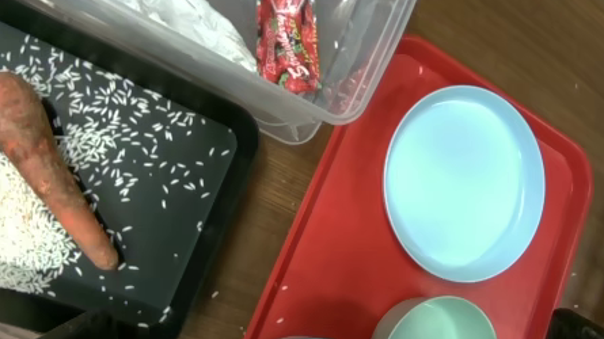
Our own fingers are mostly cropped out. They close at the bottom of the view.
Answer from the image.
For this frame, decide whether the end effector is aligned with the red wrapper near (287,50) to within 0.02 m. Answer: No.
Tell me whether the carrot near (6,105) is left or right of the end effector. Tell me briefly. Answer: Left for the carrot near (6,105).
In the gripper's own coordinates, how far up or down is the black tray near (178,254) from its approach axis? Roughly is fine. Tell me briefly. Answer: It's 0.13 m down.
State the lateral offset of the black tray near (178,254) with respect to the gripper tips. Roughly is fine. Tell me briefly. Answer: Probably 0.12 m left.
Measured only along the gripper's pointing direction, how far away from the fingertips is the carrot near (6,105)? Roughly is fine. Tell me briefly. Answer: It's 0.19 m.
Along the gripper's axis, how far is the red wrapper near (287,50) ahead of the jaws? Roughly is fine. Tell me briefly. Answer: Around 0.30 m forward.
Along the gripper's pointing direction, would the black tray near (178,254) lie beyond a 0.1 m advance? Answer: Yes.
